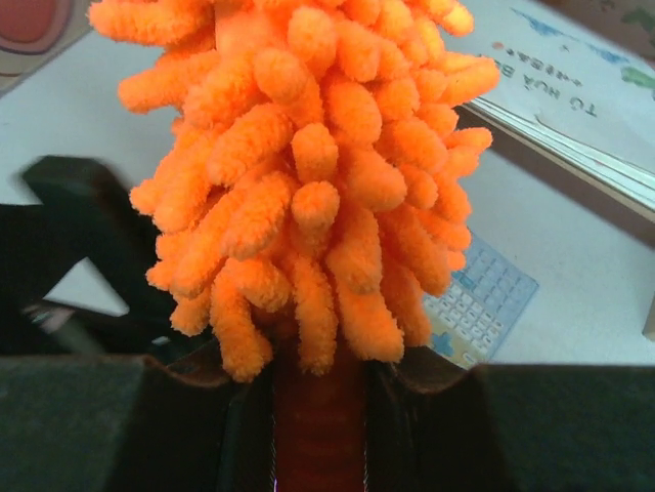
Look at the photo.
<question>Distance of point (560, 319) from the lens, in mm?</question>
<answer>356 mm.</answer>
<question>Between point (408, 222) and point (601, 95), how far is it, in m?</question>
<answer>About 0.262 m, straight-line.</answer>
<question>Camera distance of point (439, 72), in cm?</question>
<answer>I'd say 9.5 cm.</answer>
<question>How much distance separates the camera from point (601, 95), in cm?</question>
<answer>26.6 cm from the camera.</answer>
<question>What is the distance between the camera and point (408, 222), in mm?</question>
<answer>Roughly 86 mm.</answer>
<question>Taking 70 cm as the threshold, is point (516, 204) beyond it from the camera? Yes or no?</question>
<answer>No</answer>
